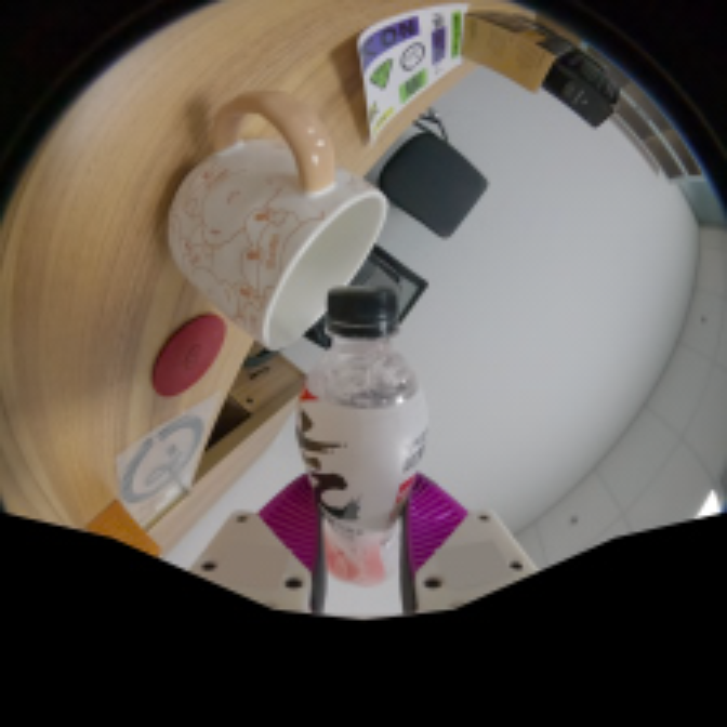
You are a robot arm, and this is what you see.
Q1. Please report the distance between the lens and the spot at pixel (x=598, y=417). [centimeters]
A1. The camera is 132.7 centimeters from the spot at pixel (x=598, y=417).

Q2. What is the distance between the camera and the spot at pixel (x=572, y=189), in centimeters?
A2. Maybe 99.8 centimeters.

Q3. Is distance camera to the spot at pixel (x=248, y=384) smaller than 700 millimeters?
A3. no

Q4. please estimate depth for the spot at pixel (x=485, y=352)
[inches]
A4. It's 53.4 inches away.

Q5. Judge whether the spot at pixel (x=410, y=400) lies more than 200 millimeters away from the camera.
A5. no

